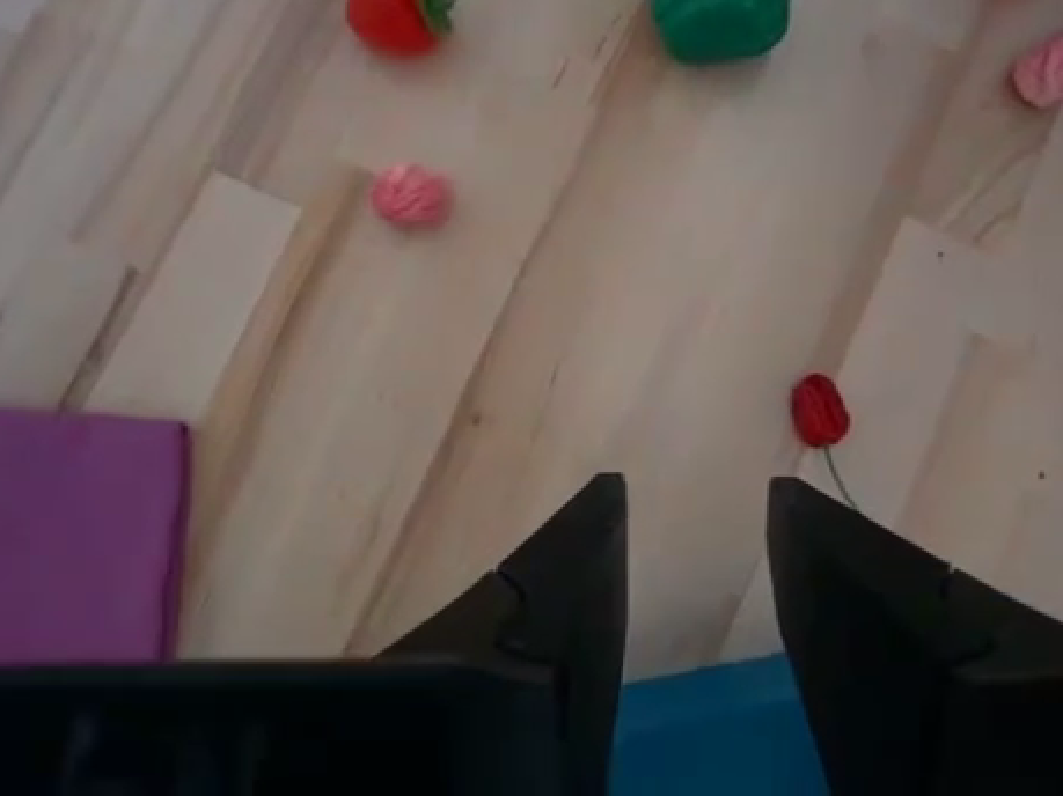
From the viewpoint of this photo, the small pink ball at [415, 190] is 11.8 inches away.
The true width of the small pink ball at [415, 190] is 1.3 inches.
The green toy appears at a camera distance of 11.5 inches.
